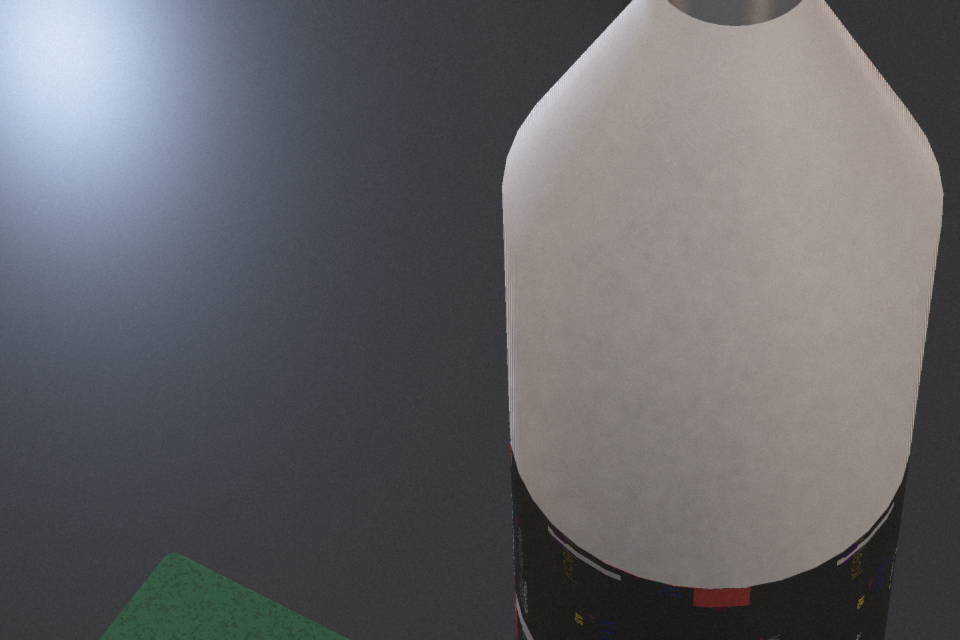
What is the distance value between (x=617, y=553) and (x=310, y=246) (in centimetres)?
28.5

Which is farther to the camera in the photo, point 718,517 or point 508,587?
point 508,587

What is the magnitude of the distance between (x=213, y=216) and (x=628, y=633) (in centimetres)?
29.2

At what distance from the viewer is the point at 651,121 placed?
580mm

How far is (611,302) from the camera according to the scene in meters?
0.596

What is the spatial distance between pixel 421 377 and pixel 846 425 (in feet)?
0.919

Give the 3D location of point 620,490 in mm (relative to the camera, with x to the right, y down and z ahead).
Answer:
(29, 35, 636)

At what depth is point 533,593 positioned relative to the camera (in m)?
0.700

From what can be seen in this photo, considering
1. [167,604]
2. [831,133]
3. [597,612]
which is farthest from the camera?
[167,604]

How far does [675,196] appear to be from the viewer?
1.911 ft

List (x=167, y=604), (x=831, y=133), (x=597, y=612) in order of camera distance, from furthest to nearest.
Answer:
1. (x=167, y=604)
2. (x=597, y=612)
3. (x=831, y=133)

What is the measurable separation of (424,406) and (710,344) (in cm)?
29.5

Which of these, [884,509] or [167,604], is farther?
[167,604]

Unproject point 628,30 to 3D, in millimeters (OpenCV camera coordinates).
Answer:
(28, -54, 585)

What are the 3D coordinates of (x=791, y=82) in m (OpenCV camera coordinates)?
(0.058, -0.044, 0.574)

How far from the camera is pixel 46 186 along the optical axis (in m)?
0.936

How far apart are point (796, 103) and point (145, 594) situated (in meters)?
0.296

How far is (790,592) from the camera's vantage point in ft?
2.167

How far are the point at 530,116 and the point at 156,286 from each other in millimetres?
303

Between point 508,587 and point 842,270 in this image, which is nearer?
point 842,270

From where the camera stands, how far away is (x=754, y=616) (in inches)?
26.15

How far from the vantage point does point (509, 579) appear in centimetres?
84.3

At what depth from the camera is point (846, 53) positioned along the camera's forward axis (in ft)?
1.927
